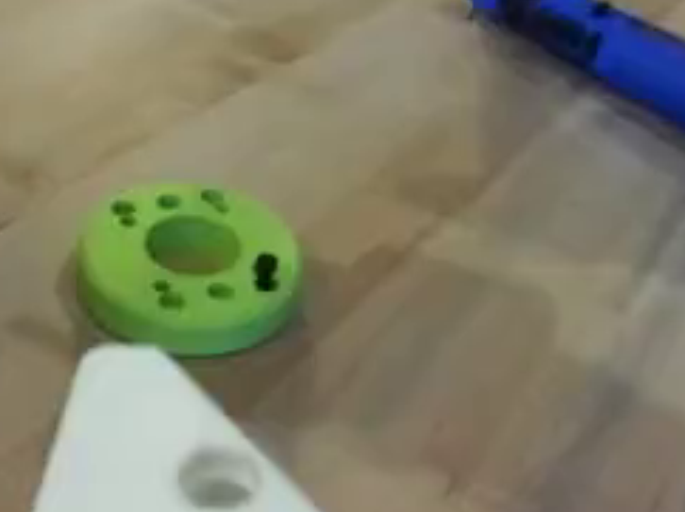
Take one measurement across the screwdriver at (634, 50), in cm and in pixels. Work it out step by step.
Physical size: about 4.4 cm
Opposite edges: (614, 92), (648, 24)
Size in the image = sqrt((648 - 614)^2 + (92 - 24)^2) = 76 px
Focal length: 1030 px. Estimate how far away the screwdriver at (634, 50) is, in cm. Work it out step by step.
Depth = focal length * physical size / size in the image = 1030 * 4.4 / 76 = 59.6 cm
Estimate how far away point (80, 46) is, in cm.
55.0
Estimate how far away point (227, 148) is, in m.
0.50
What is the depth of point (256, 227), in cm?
42.4
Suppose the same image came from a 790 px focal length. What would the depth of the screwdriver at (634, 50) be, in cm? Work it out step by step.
Depth = focal length * physical size / size in the image = 790 * 4.4 / 76 = 45.7 cm
